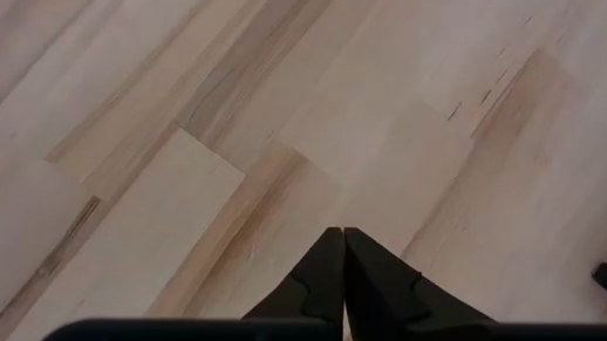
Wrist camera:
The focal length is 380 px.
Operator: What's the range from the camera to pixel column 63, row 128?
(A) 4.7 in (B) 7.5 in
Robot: B
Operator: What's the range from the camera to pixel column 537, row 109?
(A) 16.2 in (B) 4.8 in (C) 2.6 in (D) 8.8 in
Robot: D
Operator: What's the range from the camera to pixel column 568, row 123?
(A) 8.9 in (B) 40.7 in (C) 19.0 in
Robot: A
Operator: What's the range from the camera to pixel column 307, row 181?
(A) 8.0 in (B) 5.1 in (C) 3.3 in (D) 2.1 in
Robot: A
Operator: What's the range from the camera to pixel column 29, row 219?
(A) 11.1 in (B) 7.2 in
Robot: B
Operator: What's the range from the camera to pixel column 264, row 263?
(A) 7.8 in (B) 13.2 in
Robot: A
